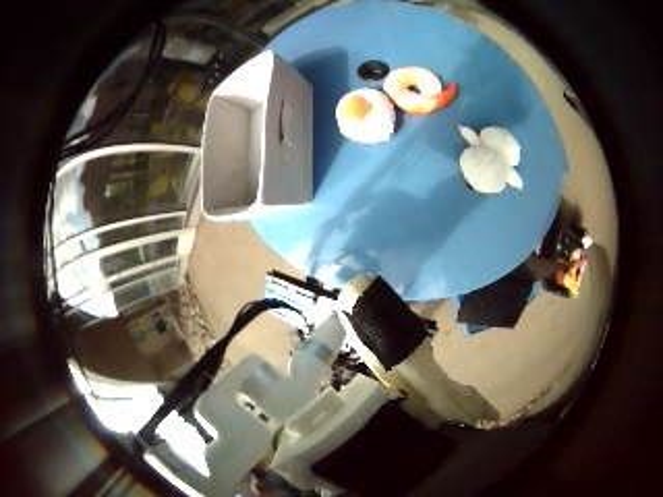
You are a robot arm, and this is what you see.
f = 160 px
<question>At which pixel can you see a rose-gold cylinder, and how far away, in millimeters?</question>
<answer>Not in the image</answer>
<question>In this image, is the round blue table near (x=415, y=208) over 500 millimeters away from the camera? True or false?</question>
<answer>False</answer>
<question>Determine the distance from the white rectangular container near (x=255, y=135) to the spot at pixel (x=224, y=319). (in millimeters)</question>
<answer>3419</answer>
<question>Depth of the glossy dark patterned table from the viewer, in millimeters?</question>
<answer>Can't see any glossy dark patterned table</answer>
